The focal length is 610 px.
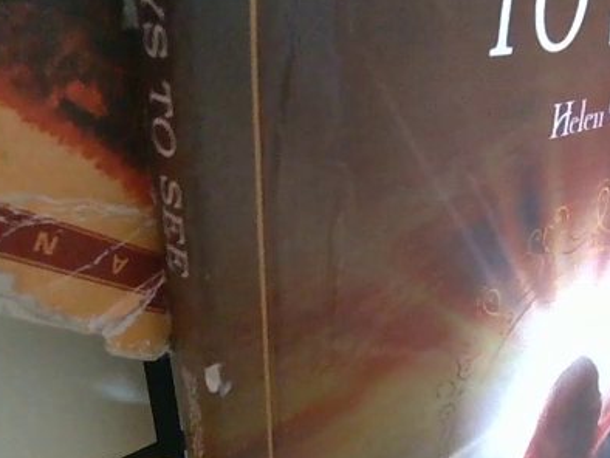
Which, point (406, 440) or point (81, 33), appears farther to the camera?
point (406, 440)

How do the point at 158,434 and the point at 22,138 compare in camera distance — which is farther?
the point at 158,434

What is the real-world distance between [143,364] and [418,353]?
0.127ft

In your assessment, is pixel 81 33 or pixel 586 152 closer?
pixel 81 33

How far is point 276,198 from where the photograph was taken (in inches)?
2.59

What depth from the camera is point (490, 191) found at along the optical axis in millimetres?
85

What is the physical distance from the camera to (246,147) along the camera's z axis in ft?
0.205

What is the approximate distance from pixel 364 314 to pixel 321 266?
0.011 meters

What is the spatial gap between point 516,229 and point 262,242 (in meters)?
0.045

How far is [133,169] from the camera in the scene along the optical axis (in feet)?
0.224

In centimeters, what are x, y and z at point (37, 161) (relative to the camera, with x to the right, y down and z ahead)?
(-2.7, -0.7, 6.4)

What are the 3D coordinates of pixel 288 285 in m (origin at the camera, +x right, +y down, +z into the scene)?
(-0.002, 0.006, 0.070)

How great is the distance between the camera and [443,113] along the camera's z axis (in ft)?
0.249

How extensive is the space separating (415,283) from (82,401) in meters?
0.047

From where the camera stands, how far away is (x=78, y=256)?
68 millimetres

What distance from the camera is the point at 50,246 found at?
0.219 feet

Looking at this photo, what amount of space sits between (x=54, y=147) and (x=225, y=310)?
2.4cm

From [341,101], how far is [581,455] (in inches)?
4.03

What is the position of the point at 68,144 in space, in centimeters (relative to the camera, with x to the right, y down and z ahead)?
(-2.4, -0.9, 6.5)

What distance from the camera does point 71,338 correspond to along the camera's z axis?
0.258 feet

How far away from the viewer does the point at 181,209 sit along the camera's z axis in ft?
0.206
